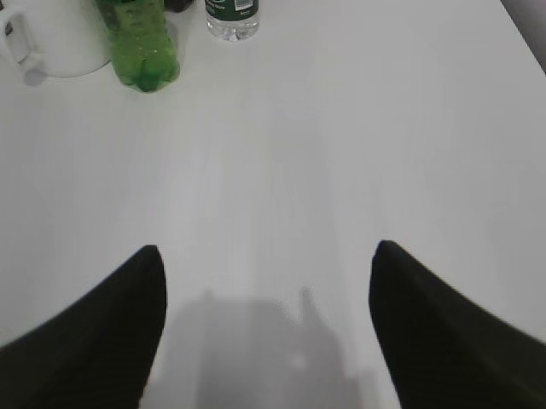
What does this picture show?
A mostly empty white tabletop with a white mug, a green bottle and a clear bottle at the top edge, and two dark gripper fingers at the bottom.

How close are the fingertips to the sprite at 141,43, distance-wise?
~311 mm.

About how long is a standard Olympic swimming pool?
50 metres

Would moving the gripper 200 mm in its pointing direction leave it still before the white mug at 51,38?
Yes.

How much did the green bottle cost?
The photo doesn't show its price, so I can't tell.

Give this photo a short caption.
Drinks on a white table

